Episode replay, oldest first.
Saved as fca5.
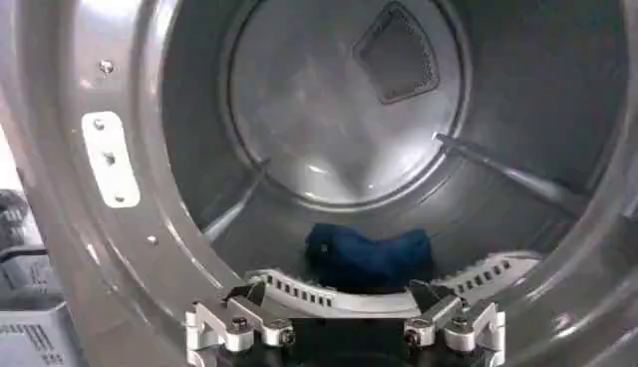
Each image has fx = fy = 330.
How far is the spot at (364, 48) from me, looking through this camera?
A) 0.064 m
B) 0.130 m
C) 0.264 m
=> C)
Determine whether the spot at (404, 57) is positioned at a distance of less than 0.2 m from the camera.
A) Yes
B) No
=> B)
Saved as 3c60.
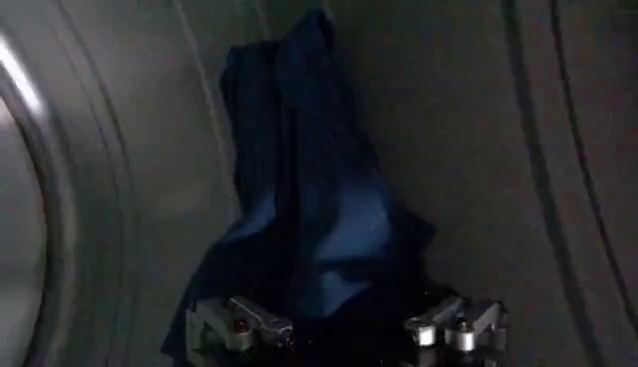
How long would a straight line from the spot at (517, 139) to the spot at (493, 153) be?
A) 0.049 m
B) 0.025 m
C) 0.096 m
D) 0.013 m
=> D)
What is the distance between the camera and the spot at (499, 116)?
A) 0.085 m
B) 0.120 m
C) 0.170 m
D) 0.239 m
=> C)
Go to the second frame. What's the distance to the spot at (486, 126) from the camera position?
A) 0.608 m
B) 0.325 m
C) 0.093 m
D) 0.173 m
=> D)
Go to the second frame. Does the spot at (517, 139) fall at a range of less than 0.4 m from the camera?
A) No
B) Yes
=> B)
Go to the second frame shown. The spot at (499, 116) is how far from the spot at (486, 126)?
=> 0.008 m.
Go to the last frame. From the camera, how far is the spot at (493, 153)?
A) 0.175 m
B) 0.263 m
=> A)
